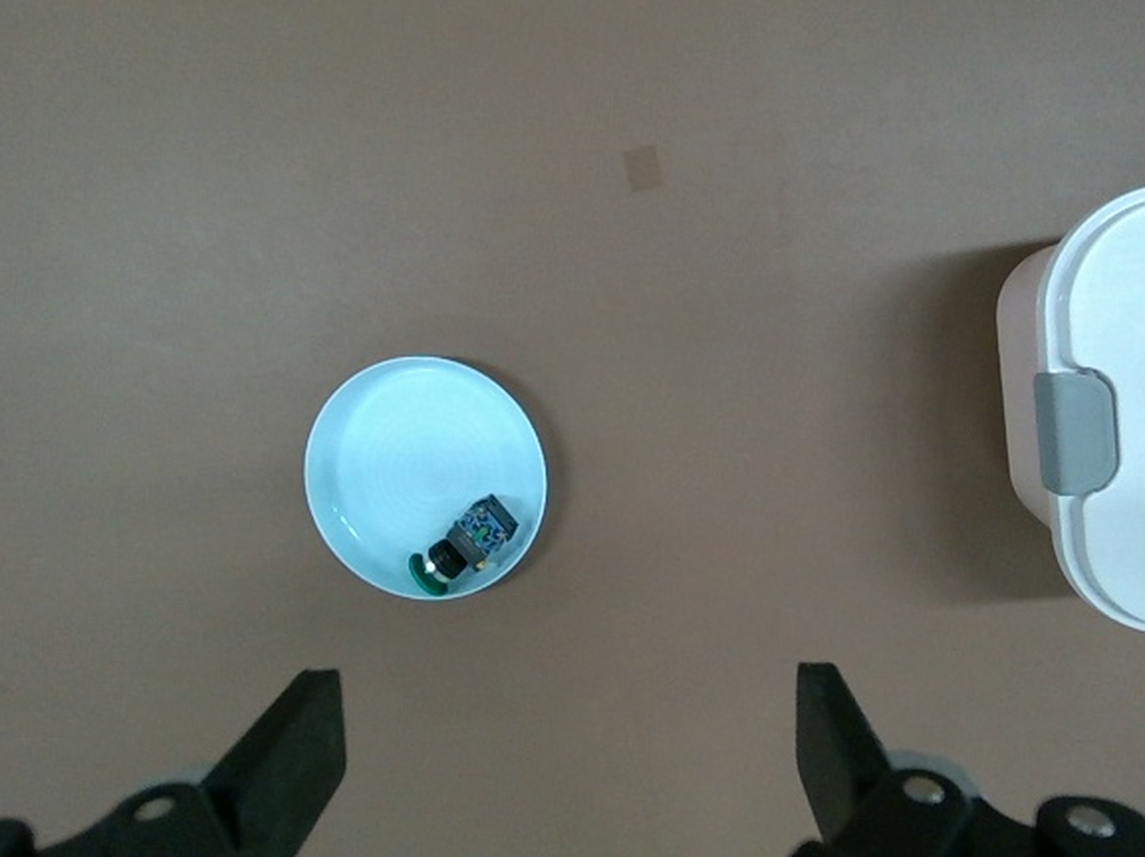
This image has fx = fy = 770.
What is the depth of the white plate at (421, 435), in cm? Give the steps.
Actual span ≈ 18.6 cm
Edges: (306, 479), (546, 479)
Span in the image = 546 - 306 = 240 px
Distance from the camera = focal length · actual span / span in the image = 770 · 18.6 / 240 = 59.7 cm
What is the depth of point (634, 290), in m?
0.56
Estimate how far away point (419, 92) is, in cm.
55.9
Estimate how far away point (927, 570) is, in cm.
56.4
